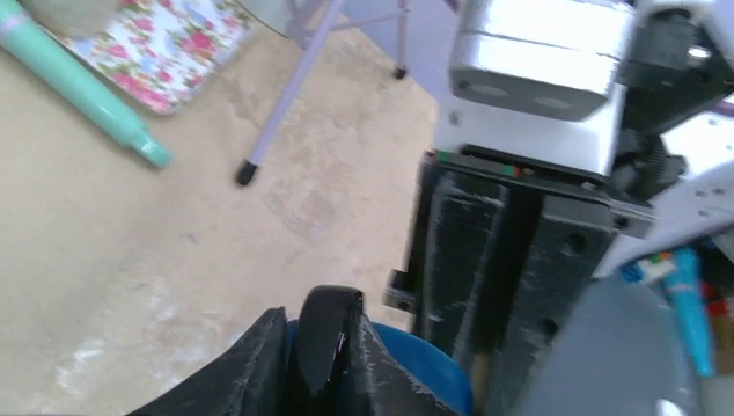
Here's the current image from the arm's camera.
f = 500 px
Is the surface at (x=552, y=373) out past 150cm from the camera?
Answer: no
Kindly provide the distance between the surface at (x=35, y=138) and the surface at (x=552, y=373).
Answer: 68.5cm
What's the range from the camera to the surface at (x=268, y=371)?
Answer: 9.7cm
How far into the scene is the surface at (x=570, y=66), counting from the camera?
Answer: 13.9cm
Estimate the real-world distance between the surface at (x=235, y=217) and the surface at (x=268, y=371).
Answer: 43.4cm
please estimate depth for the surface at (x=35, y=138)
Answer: 42.7cm
